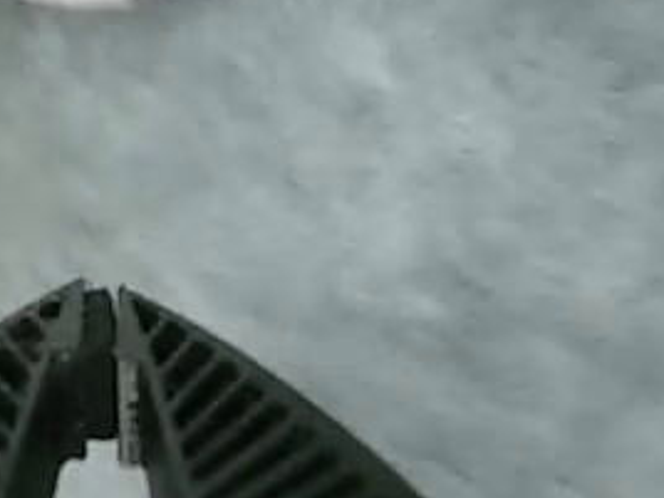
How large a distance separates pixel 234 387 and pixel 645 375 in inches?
5.66

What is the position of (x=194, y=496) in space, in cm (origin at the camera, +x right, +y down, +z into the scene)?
(-1.2, 2.2, 9.9)

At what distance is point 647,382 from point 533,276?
0.035 metres

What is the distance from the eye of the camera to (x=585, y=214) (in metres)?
0.219

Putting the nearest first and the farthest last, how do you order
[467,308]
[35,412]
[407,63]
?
1. [35,412]
2. [407,63]
3. [467,308]

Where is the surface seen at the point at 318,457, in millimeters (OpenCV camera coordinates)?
(-1, 19, 105)

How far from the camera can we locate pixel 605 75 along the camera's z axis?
0.205m

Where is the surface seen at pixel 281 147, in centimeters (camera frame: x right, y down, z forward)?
(-0.9, -1.9, 20.7)

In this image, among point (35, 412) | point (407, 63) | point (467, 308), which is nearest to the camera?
point (35, 412)

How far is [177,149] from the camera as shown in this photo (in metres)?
0.206

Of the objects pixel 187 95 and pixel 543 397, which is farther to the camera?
pixel 543 397

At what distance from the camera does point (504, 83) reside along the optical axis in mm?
204

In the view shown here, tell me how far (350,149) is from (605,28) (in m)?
0.049

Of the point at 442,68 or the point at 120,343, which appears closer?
the point at 120,343

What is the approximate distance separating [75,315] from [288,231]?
0.307ft

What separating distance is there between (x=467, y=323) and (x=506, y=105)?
0.153 feet

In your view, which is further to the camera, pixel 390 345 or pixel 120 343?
pixel 390 345

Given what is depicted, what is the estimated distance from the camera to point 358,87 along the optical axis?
202mm

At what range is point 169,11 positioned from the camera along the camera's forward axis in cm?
19.3

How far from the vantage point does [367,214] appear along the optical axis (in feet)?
0.707

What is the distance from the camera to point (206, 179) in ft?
0.688

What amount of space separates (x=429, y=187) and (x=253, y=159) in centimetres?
3.3

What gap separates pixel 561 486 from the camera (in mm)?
250
